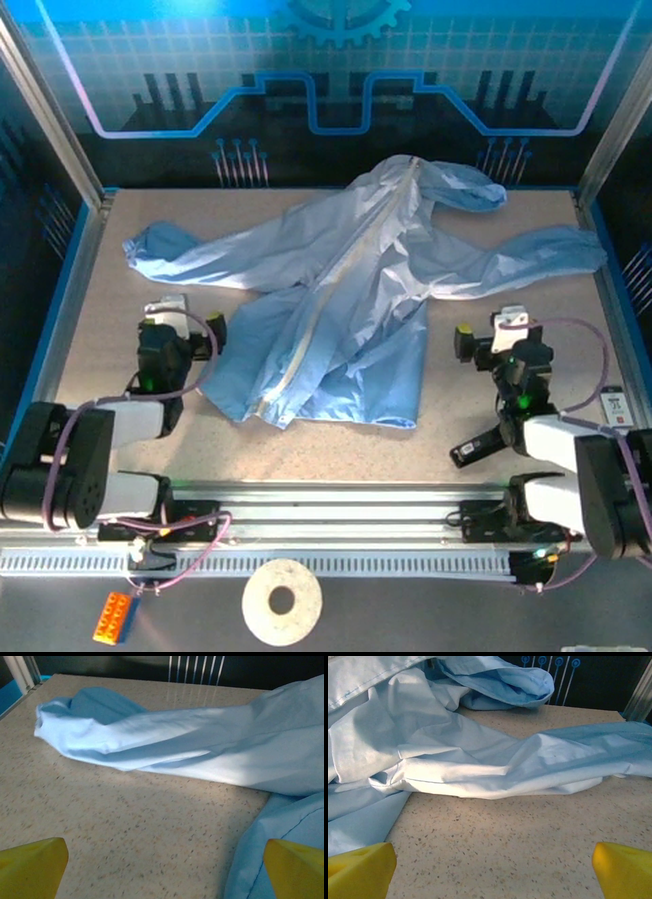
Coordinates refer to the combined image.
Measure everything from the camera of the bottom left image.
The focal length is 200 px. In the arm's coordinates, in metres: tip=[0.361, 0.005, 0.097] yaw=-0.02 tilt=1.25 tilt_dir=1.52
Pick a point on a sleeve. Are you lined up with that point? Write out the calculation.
Sleeve: at (203, 752)
Spot straight below the gripper: (157, 896)
Error right in the image ≈ 0.047 m
Error up in the image ≈ 0.138 m
Image right, in the arm's axes = (cos(yaw), sin(yaw)) = (cos(-0.02), sin(-0.02)) = (1.000, -0.020)
Image up, in the arm's axes = (-sin(yaw), cos(yaw)) = (0.020, 1.000)
Move = error right · image right + error up · image up = 0.047 · (1.000, -0.020) + 0.138 · (0.020, 1.000) = (0.050, 0.137) m
Target = tip + move = (0.361, 0.005) + (0.050, 0.137) = (0.411, 0.142) m
Distance to move = √(0.050² + 0.137²) = 0.146 m
Lined up (within 0.02 m)? 0.146 ≥ 0.02, so no
